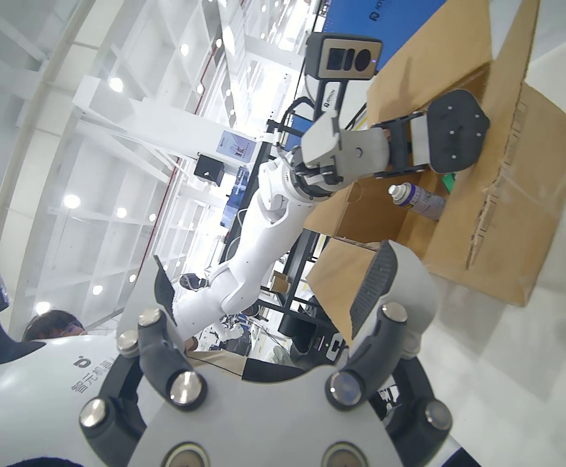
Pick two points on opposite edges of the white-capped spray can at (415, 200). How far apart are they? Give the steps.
Physical size: about 4.7 cm
Endpoints: (411, 211), (421, 187)
Apparent size = sqrt((421 - 411)^2 + (211 - 187)^2) = 26 px
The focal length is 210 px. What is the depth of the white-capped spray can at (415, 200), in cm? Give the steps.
Distance from the camera = focal length * physical size / apparent size = 210 * 4.7 / 26 = 38.0 cm
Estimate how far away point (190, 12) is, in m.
3.59
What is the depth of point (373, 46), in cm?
18.0
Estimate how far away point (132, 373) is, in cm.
7.1
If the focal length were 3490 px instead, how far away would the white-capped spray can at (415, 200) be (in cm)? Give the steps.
Distance from the camera = focal length * physical size / apparent size = 3490 * 4.7 / 26 = 630.9 cm
